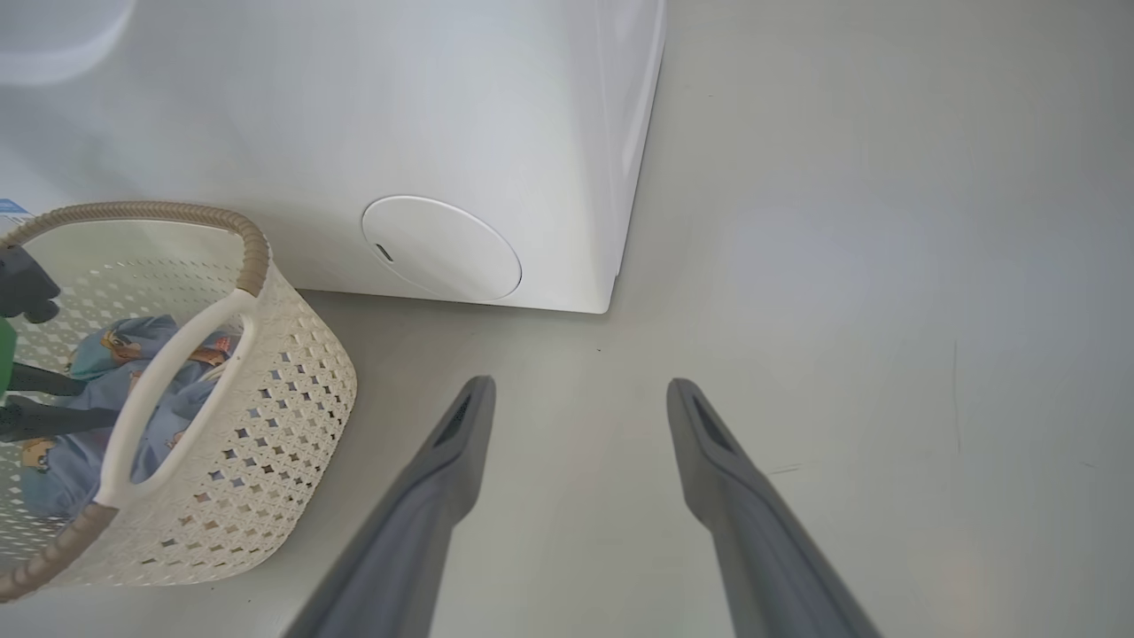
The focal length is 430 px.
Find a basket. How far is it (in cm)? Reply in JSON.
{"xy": [139, 258], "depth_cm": 31.2}
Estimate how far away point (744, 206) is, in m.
0.37
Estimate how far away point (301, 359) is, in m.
0.26
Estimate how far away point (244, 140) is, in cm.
22.3
